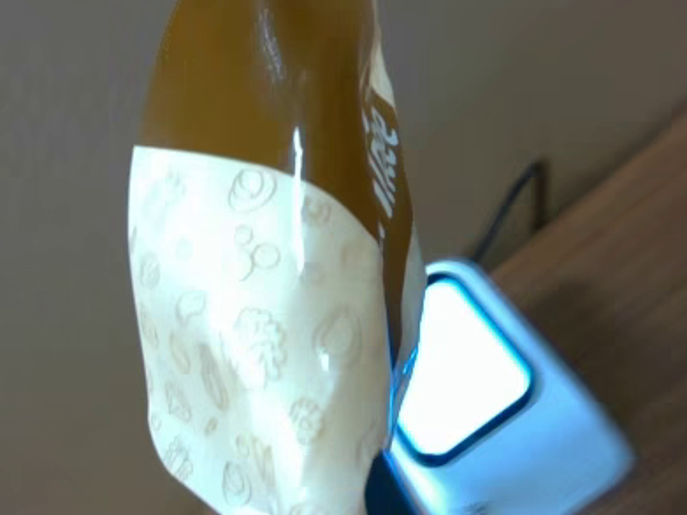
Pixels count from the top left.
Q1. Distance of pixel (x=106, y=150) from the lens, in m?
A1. Close to 0.287 m.

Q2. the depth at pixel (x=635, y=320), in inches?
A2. Estimated at 12.6 in.

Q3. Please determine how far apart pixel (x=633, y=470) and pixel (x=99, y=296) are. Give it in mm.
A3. Around 298 mm, point to point.

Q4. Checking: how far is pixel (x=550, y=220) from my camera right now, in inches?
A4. Pixel (x=550, y=220) sits about 15.9 in away.

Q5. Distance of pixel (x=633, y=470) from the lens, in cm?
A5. Approximately 27.6 cm.

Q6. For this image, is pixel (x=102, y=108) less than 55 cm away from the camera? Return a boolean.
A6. True

